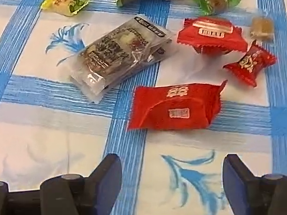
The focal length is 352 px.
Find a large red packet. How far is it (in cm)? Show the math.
Position in the image: (176, 104)
Edge pixels: (131, 111), (221, 104)
Size in pixels = sqrt((221 - 131)^2 + (111 - 104)^2) = 90 px
Actual size: about 6.3 cm
Depth = focal length * actual size / size in pixels = 352 * 6.3 / 90 = 24.6 cm
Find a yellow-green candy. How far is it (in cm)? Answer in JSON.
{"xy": [66, 0], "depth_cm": 31.6}
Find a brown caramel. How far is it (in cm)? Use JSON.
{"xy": [261, 26], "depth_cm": 31.1}
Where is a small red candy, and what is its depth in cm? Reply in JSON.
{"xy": [249, 63], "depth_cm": 27.1}
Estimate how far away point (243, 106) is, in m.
0.268
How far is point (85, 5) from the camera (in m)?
0.319
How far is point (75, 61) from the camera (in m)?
0.263
